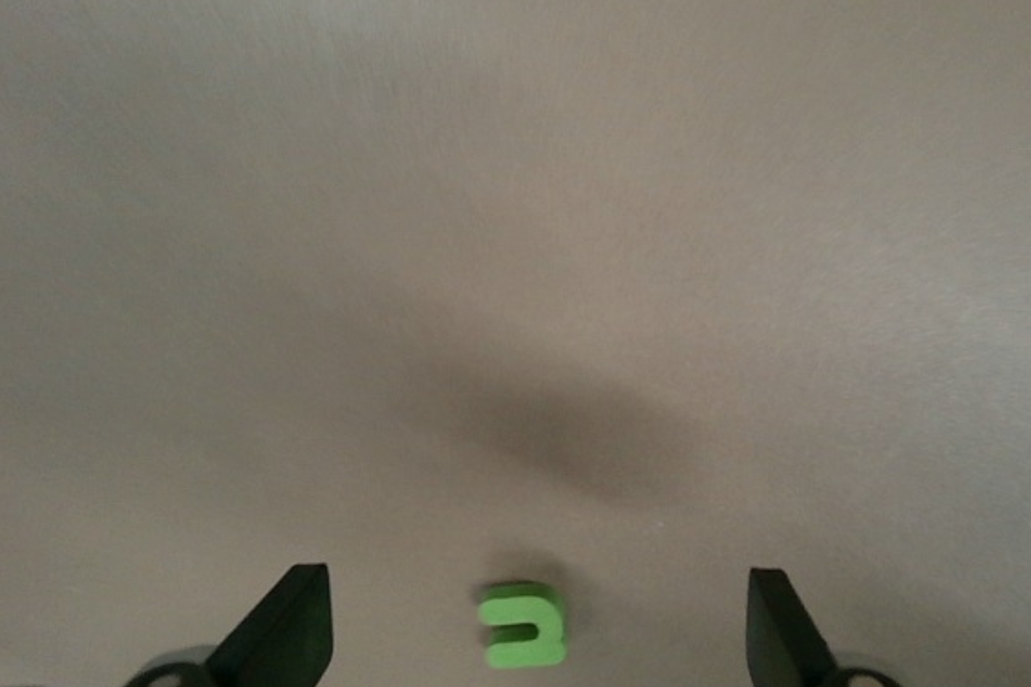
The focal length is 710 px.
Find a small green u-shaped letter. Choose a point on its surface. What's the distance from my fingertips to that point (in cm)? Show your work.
Where the fingertips would meet: pixel (539, 608), depth ≈ 16.4 cm
Small green u-shaped letter: pixel (520, 625), depth ≈ 21.4 cm
Forward = object depth - fingertip depth = 21.4 - 16.4 = 5.0 cm
Right of the fingertips ≈ -0.9 cm
Down from the fingertips ≈ 2.4 cm
Total distance = sqrt(forward^2 + right^2 + down^2) = sqrt(5.0^2 + (-0.9)^2 + 2.4^2) = 5.6 cm
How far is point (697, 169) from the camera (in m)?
0.19
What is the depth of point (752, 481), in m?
0.20
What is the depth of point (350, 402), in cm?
20.7
